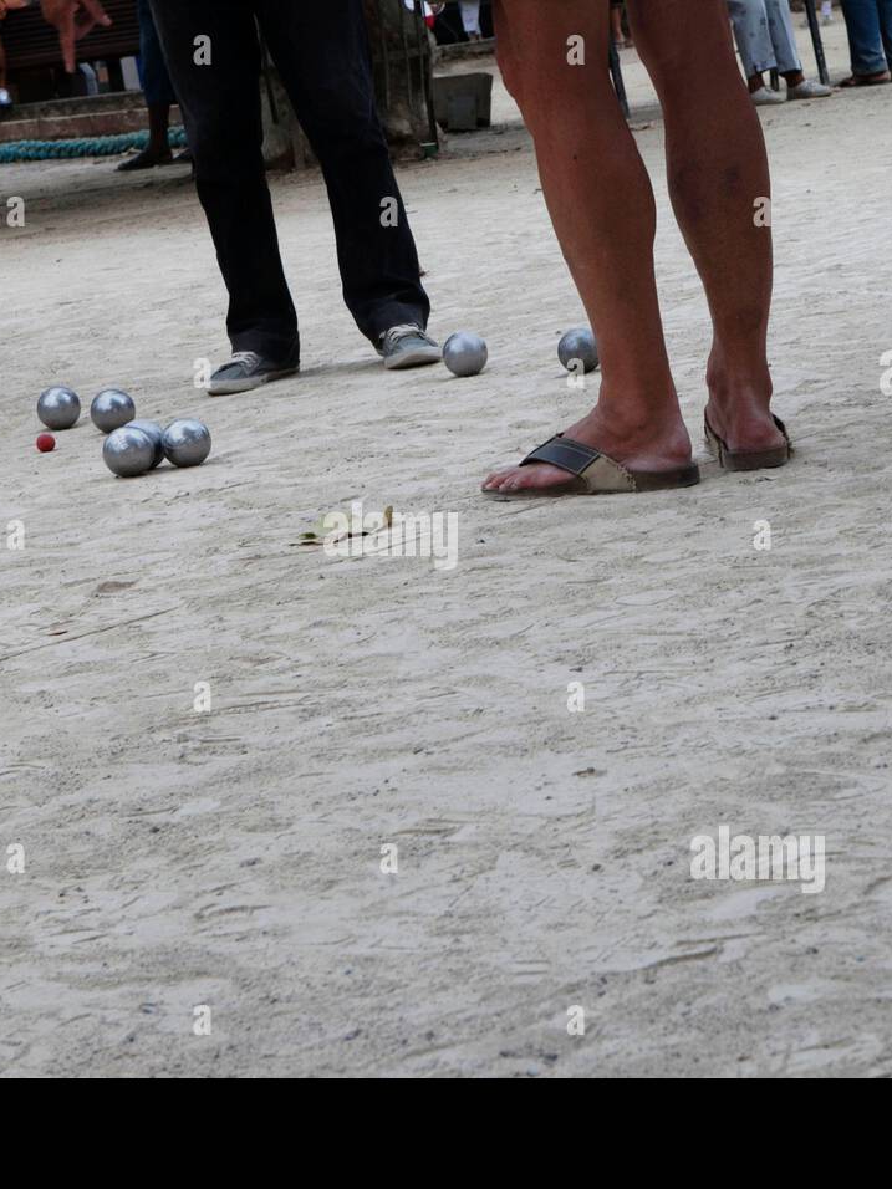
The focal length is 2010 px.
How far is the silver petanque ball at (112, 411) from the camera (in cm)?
491.0
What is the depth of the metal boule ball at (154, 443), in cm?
438.3
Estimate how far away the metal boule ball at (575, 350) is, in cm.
475.8
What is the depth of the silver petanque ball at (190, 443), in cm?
434.8
